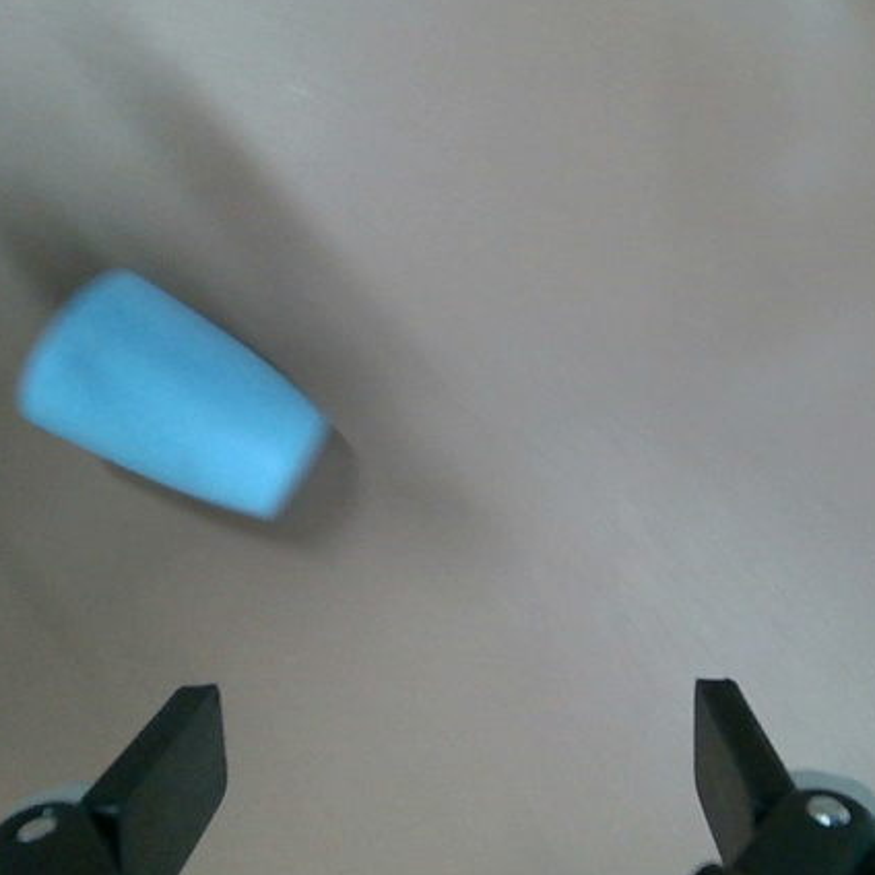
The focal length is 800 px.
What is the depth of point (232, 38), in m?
0.387
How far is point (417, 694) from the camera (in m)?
0.383
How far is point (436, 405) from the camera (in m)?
0.390
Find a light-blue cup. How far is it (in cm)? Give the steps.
Location: (128, 378)
Edge pixels: (133, 469), (222, 330)
Apparent span = sqrt((222 - 133)^2 + (469 - 330)^2) = 165 px
Real span: about 7.0 cm
Distance = focal length * real span / apparent span = 800 * 7.0 / 165 = 33.9 cm
